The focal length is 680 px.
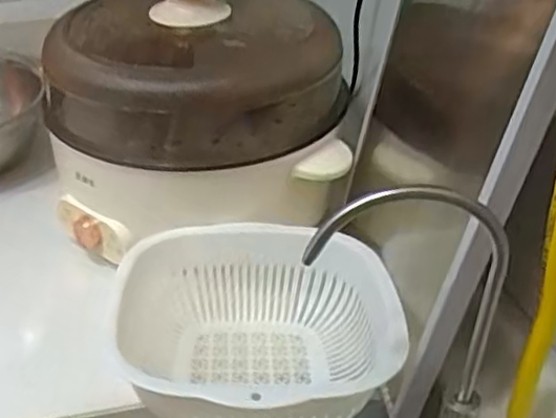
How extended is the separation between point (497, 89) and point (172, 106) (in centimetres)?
32.7

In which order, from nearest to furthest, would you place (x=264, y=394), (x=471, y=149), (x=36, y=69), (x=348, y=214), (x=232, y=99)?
(x=348, y=214) < (x=264, y=394) < (x=232, y=99) < (x=471, y=149) < (x=36, y=69)

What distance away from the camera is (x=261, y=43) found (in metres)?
0.78

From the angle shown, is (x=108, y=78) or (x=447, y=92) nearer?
(x=108, y=78)

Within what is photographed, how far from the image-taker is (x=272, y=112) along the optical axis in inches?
28.88

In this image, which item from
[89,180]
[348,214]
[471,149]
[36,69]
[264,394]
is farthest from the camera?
[36,69]

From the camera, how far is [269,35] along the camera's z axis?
785 mm

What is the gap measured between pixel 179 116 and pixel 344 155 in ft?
0.57

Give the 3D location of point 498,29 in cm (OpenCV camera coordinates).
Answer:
(22.5, -18.3, 72.9)

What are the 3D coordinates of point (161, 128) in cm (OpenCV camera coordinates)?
(-11.6, -8.0, 66.8)

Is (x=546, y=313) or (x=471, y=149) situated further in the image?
(x=471, y=149)

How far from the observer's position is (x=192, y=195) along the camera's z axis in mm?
681

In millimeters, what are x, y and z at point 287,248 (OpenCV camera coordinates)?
(9, 40, 692)

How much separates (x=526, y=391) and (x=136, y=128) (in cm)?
41.9

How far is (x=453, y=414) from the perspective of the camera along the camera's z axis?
529 mm

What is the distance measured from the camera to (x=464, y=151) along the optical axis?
2.612 feet

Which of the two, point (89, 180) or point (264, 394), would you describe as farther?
point (89, 180)

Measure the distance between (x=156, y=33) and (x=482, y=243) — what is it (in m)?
0.41

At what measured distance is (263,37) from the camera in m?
0.79

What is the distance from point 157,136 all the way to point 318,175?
0.547 feet

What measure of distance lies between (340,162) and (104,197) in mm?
245

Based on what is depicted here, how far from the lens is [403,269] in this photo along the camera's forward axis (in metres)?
0.75

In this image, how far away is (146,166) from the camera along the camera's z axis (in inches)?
25.69
